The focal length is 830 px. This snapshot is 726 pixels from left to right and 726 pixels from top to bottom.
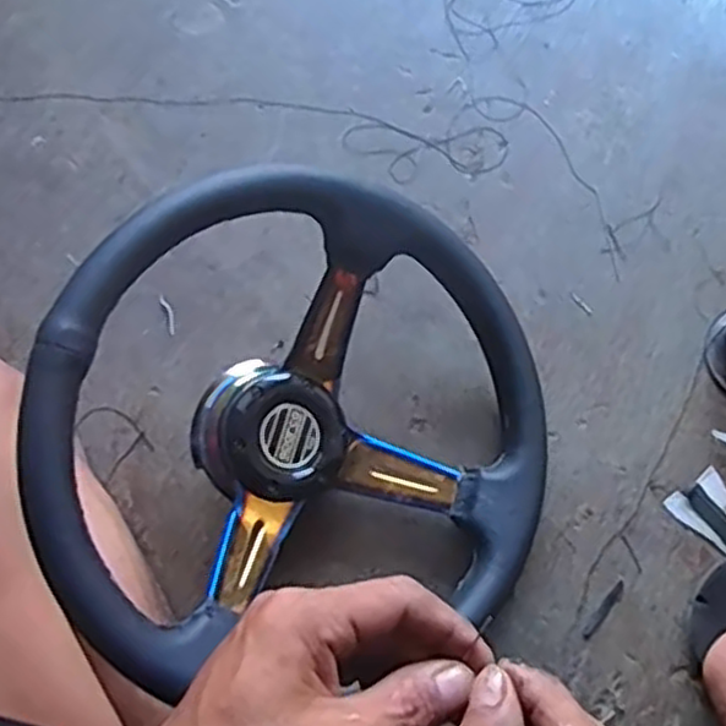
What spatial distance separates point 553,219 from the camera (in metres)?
0.671

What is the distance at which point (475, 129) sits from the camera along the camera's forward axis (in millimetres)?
705

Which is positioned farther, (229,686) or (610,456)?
(610,456)

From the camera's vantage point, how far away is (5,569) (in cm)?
52.6

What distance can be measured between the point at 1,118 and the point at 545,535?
1.926 ft

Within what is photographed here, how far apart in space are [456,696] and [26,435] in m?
0.271

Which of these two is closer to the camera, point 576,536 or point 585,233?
point 576,536

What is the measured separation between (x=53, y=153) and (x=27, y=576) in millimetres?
385

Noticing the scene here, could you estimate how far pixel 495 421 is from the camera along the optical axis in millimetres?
621

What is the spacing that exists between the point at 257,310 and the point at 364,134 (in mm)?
181

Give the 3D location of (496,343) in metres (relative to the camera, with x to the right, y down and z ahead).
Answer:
(0.095, -0.014, 0.592)

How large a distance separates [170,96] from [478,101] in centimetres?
27.4

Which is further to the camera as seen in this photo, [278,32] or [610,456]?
[278,32]

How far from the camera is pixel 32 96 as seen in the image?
0.758 m

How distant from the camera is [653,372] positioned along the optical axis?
24.47 inches

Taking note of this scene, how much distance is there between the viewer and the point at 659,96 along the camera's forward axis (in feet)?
2.263

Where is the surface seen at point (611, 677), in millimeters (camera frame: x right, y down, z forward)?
(169, 214, 567)

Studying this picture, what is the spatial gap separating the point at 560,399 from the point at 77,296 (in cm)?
35.0

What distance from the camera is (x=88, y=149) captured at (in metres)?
0.738

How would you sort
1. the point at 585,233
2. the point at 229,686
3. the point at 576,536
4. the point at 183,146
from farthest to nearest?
the point at 183,146 → the point at 585,233 → the point at 576,536 → the point at 229,686

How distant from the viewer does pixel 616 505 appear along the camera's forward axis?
595 millimetres

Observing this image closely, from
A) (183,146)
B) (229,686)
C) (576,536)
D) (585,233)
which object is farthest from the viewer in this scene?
(183,146)

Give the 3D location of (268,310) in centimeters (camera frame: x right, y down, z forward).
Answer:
(-7.6, -4.3, 67.9)
